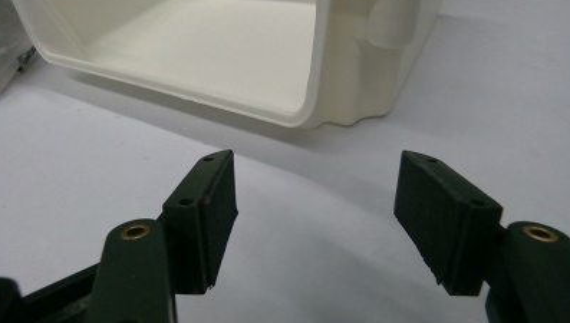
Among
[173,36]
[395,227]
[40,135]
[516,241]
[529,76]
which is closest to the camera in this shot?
[516,241]

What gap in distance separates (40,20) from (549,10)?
14.89 inches

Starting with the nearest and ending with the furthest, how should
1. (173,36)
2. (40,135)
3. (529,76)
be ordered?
(529,76) → (40,135) → (173,36)

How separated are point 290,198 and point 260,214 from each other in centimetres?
1.6

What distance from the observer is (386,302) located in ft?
0.361

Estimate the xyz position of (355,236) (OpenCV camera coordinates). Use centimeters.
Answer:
(2.9, 3.1, 12.9)

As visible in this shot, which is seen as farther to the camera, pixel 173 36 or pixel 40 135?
pixel 173 36

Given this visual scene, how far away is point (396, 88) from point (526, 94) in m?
0.078

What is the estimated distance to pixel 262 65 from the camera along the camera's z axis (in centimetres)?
22.6

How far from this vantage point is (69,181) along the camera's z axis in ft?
0.561

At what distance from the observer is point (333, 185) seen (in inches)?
5.79

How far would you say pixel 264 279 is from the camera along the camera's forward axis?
0.398ft

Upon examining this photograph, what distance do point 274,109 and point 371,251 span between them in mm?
78

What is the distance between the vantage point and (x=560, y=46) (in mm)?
199

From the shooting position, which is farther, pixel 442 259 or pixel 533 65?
pixel 533 65

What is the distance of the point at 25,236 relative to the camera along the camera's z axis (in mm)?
150

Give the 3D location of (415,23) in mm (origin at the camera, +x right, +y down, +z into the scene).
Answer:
(49, -52, 115)

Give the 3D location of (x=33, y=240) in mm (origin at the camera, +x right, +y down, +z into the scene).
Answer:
(-119, 37, 148)

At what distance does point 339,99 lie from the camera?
0.512ft

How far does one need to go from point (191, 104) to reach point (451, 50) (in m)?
0.179

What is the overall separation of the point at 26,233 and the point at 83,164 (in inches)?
1.74

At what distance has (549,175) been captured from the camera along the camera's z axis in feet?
0.446

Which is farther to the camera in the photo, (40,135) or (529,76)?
(40,135)
